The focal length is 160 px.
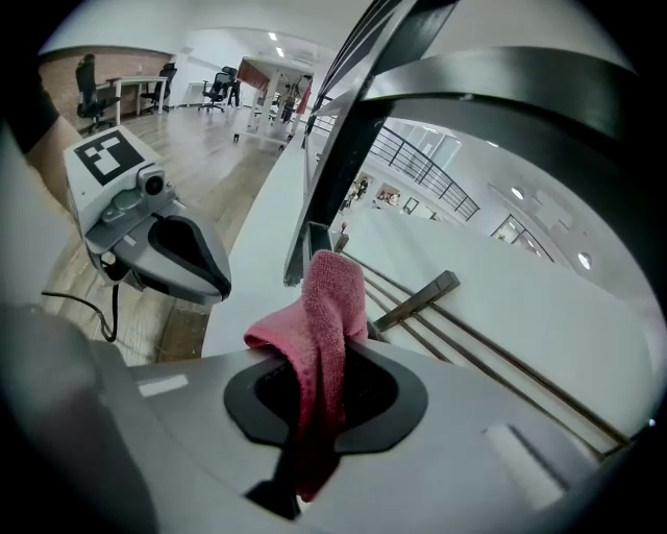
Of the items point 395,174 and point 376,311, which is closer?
point 376,311

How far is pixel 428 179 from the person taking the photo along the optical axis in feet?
14.10

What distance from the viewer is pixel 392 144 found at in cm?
380.6

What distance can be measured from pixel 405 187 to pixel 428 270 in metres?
3.75

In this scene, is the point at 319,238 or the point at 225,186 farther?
the point at 225,186

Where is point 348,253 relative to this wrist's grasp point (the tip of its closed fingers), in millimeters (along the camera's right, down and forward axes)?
(341, -208, 2920)

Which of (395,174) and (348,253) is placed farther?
(395,174)

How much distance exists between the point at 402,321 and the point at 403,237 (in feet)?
3.28

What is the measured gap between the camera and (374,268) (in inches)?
87.48

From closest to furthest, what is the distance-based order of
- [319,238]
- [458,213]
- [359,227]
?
[319,238]
[359,227]
[458,213]

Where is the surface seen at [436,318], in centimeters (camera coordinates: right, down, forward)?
(95.4, 51.7, 123.1)

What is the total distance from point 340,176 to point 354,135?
48 millimetres

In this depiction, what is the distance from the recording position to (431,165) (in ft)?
12.51

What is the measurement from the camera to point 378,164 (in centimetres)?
358.4

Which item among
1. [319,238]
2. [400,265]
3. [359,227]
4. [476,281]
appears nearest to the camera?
[319,238]

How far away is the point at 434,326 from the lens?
1222 mm

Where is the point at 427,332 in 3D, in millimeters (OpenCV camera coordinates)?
(904, 659, 1266)

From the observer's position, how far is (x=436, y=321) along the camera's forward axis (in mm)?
1225

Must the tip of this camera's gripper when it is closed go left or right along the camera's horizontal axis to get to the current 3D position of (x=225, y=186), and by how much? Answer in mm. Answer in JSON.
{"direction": "left", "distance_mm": 484}

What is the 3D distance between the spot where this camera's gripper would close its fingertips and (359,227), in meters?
2.90

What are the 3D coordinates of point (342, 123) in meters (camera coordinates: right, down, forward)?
(0.011, -0.141, 0.130)

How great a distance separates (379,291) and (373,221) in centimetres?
115.8

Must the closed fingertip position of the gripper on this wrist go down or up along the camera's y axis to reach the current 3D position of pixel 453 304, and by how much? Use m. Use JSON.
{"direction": "down", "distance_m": 0.309}

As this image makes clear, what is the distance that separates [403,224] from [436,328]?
1.26 meters

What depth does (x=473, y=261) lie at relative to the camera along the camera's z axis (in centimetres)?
103.4

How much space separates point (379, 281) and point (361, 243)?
0.86 meters

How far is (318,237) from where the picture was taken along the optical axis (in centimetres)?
18.5
